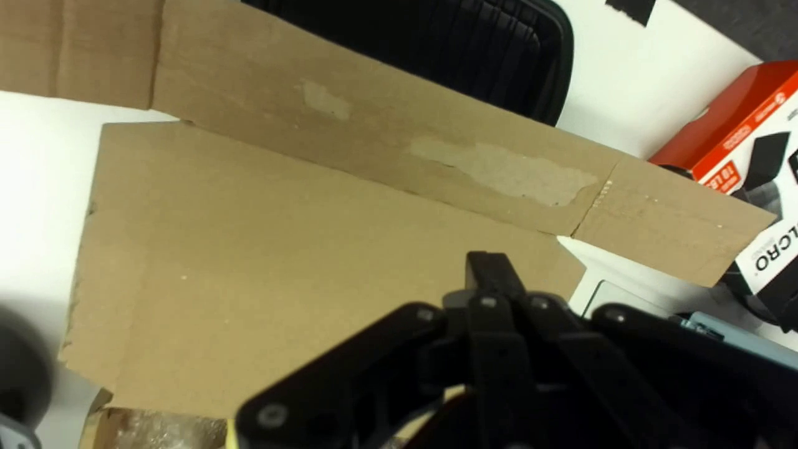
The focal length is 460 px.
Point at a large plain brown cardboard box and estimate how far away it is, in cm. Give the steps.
Pixel: (256, 248)
Edge pixels: (90, 208), (756, 208)
Size in the image = 756 - 90 = 666 px
Real size ≈ 36.3 cm
Depth = focal length · real size / size in the image = 460 · 36.3 / 666 = 25.1 cm
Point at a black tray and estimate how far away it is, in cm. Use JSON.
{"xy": [489, 47], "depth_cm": 38.0}
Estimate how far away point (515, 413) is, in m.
0.08
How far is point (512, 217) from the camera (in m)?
0.26
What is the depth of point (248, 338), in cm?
24.4
